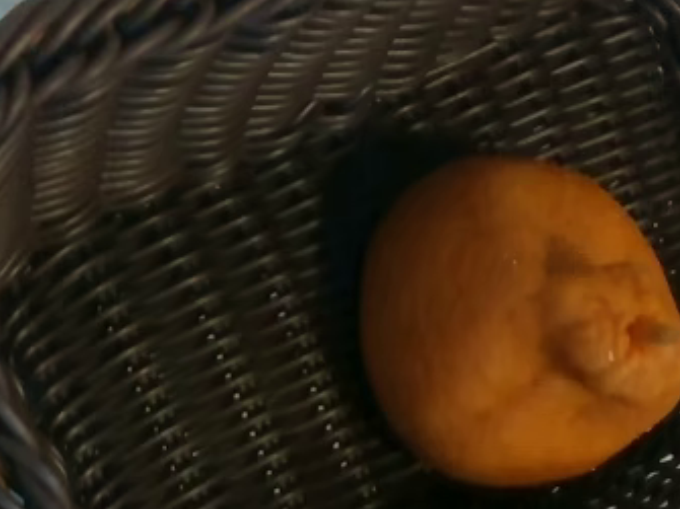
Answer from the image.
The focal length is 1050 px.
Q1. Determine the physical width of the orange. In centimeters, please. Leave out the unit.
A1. 9.0

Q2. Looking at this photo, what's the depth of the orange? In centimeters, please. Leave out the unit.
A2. 28.8

